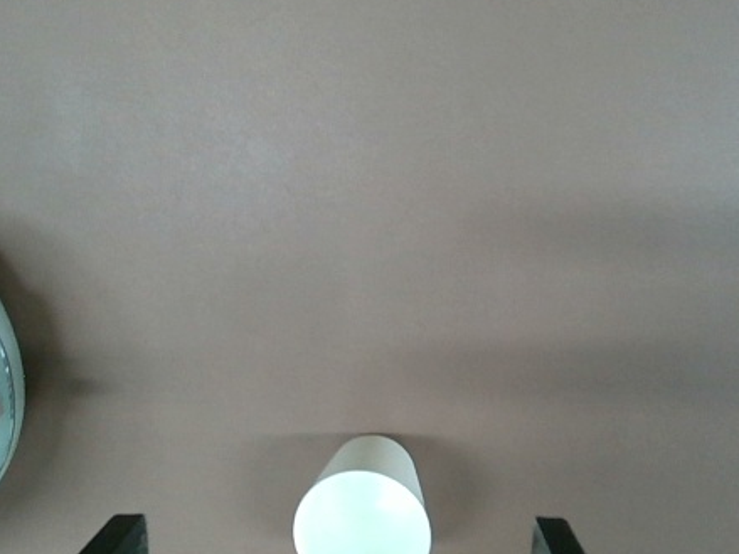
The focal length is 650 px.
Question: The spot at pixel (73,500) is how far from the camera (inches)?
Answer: 18.1

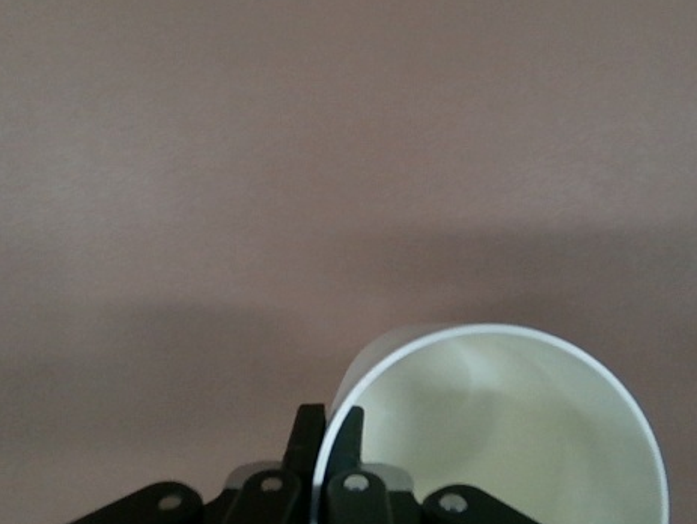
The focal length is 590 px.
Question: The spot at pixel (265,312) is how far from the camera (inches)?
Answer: 12.1

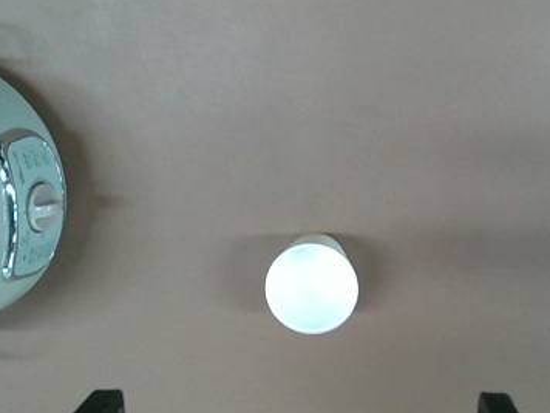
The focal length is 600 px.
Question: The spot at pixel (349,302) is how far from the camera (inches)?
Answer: 19.4

